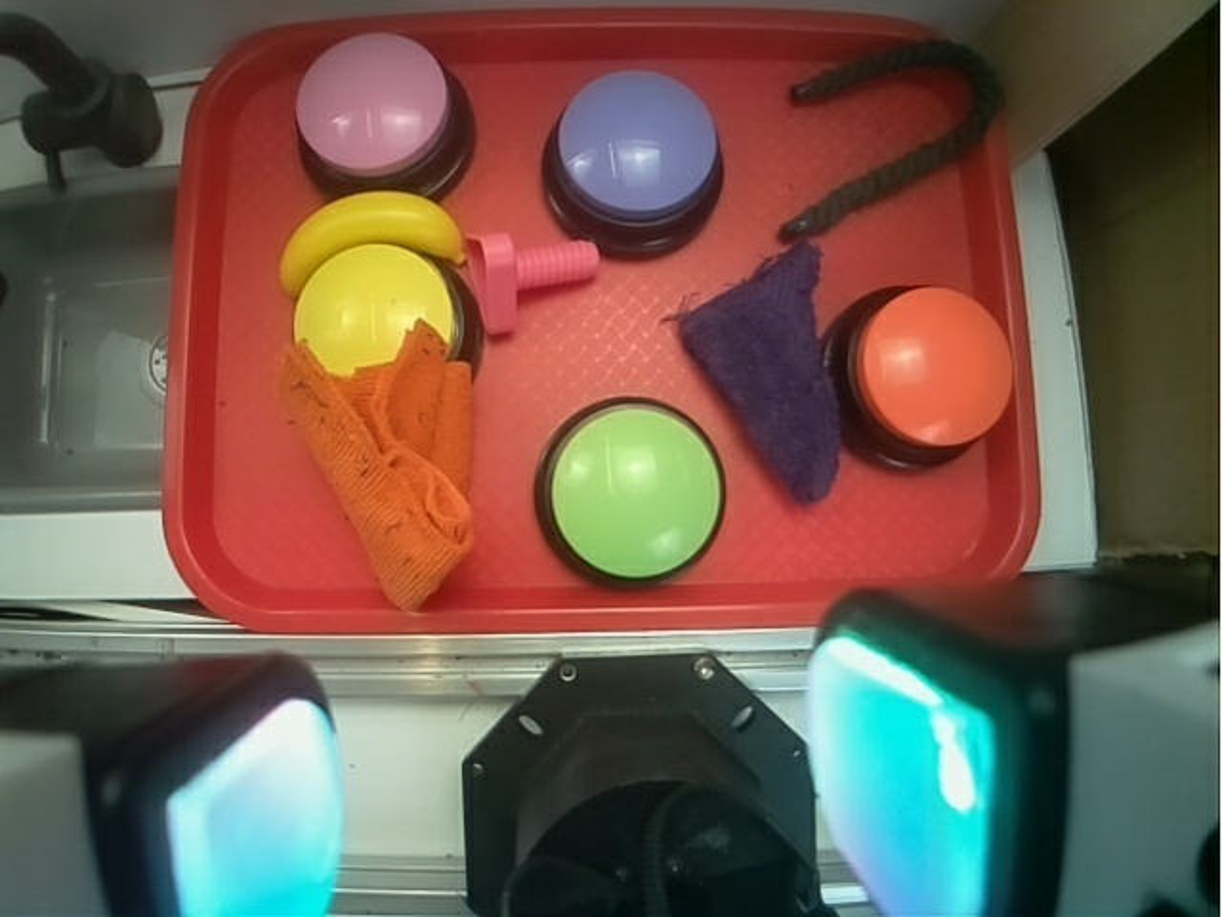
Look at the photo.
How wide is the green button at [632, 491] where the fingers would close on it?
83 mm.

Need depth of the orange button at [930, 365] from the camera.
269 mm.

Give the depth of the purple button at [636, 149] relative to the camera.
278 mm.

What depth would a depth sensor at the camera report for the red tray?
291 mm.

